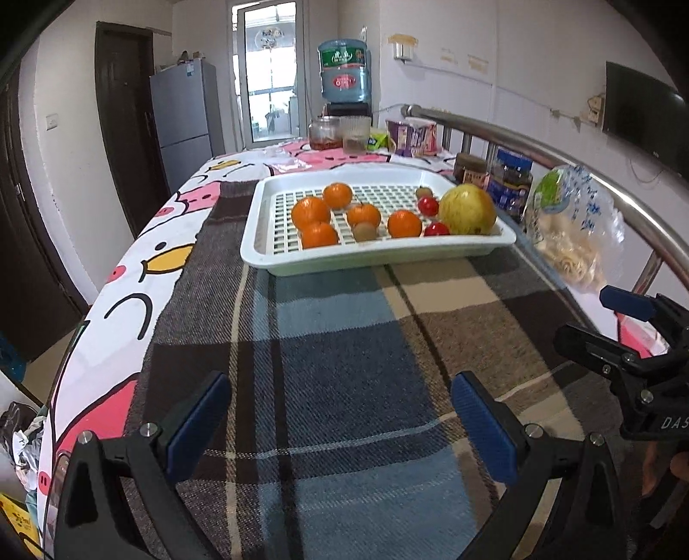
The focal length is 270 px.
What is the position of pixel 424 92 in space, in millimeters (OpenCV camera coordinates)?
(417, -1011, 974)

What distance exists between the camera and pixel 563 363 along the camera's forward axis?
0.561 feet

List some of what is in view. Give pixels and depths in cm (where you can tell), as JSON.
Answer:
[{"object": "big yellow-green apple", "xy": [467, 209], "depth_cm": 25.3}, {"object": "white slotted tray", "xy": [379, 256]}, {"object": "metal rail", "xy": [560, 155]}]

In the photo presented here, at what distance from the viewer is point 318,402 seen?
6.45 inches

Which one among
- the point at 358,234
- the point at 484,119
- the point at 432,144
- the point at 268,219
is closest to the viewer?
the point at 358,234

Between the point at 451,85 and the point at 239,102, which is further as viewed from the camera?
the point at 239,102

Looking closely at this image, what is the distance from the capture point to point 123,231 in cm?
137.1

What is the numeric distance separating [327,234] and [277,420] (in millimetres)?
173

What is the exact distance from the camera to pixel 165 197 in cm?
197.0

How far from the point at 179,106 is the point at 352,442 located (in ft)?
8.282

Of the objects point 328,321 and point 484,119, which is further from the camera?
point 484,119

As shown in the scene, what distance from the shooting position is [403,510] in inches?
4.30

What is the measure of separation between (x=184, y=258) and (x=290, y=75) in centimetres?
298.1

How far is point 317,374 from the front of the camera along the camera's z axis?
0.588ft

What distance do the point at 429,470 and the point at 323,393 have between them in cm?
8.6

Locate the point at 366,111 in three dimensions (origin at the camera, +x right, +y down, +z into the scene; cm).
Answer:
(13.0, -93.7, 110.2)

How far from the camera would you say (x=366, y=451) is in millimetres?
139

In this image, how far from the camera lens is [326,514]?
0.358 feet
